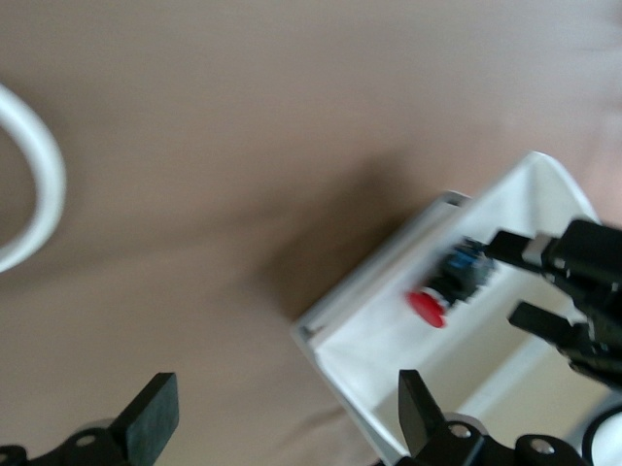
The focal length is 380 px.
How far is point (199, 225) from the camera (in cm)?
36.5
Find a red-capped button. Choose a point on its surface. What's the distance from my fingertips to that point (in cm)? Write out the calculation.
Where the fingertips would meet: pixel (290, 379), depth ~ 16.4 cm
Red-capped button: pixel (426, 306), depth ~ 30.9 cm
Ahead = object depth - fingertip depth = 30.9 - 16.4 = 14.5 cm
Right of the fingertips ~ 10.2 cm
Down from the fingertips ~ -0.6 cm
Total distance = sqrt(ahead**2 + right**2 + down**2) = sqrt(14.5**2 + 10.2**2 + (-0.6)**2) = 17.7 cm
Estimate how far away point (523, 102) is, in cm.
50.6
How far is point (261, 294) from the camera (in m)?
0.44
